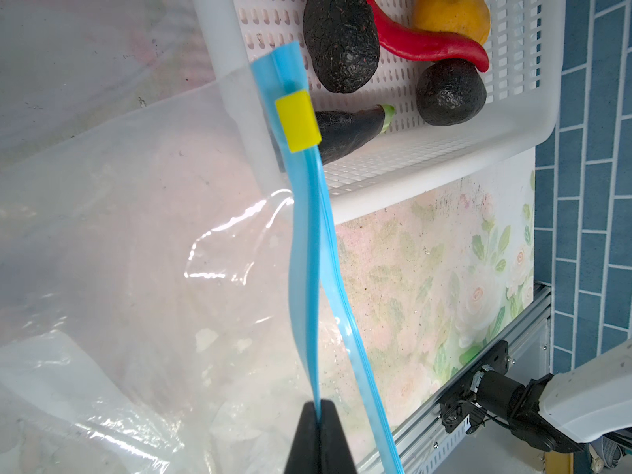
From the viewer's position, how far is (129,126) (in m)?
0.191

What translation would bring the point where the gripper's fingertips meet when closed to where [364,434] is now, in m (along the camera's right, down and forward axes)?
(0.066, 0.188, 0.246)

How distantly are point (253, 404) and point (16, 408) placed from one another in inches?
6.63

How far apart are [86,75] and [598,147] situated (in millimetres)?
733

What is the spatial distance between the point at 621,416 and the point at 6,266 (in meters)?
0.532

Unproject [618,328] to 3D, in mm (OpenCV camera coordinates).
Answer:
(626, 177, 533)

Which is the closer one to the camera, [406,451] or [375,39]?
[375,39]

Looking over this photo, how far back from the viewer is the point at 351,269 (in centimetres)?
30.2

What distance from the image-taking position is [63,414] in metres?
0.179

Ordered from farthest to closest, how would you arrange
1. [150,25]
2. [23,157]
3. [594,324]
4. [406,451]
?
[594,324], [406,451], [150,25], [23,157]

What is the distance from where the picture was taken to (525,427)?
35.1 cm

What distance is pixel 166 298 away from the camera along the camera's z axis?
20.8cm

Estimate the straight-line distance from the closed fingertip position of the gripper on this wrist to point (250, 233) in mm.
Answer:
171

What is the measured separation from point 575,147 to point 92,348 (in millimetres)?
770

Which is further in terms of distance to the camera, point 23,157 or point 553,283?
point 553,283

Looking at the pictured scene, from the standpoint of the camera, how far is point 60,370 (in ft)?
0.581

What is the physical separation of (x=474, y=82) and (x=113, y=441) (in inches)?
16.46

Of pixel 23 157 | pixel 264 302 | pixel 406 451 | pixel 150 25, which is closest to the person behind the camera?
pixel 23 157

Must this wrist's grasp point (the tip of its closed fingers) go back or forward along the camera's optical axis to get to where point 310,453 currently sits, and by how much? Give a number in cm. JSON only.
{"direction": "back", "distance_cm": 2.4}

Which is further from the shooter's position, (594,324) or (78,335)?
(594,324)

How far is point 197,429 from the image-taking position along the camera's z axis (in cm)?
22.6

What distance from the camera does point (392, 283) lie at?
13.33 inches

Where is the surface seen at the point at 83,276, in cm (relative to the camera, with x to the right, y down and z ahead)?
(-16.0, 2.6, 18.1)

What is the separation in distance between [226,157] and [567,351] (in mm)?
849

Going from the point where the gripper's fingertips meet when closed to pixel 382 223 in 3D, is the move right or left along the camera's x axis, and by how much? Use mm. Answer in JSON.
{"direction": "right", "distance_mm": 80}

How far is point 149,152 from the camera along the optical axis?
197 millimetres

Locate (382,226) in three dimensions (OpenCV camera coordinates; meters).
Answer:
(0.080, -0.010, 0.322)
